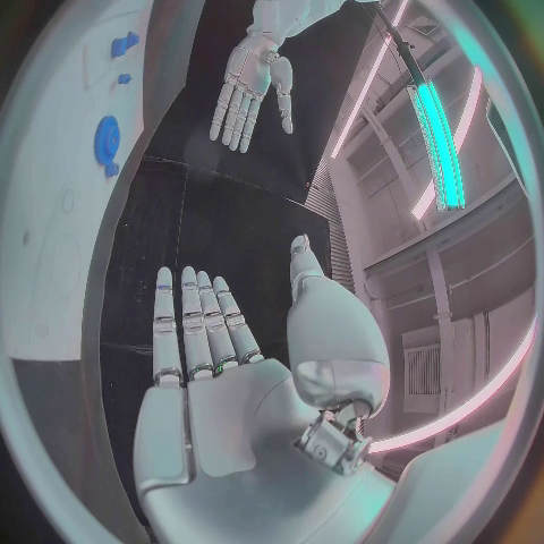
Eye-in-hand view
> What's the camera depth reading for the spot at <207, 223> (centimeters)?
72.1 cm
> How far back from the lens is the spot at <243, 179> (centimeters)?
87.9 cm
> checking depth order, the spot at <326, 124> or the spot at <325, 239> nearer the camera?
the spot at <326, 124>
> Depth-wise, the spot at <302, 195> or the spot at <282, 224>: which comes first?
the spot at <282, 224>
> How far from the spot at <251, 262> is the spot at <325, 239> (centimeters)?
66.7 cm
